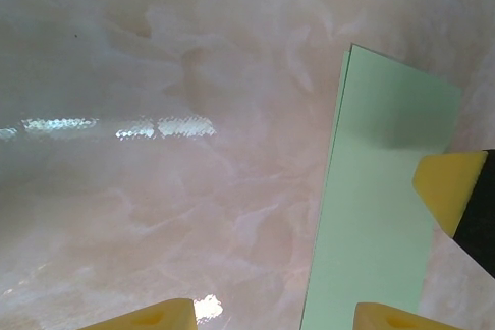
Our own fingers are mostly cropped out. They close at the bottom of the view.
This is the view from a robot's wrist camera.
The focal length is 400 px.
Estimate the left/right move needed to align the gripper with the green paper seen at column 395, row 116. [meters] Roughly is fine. Just about 0.06 m to the right.
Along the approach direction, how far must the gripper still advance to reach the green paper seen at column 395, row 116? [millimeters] 127 mm along the approach axis.
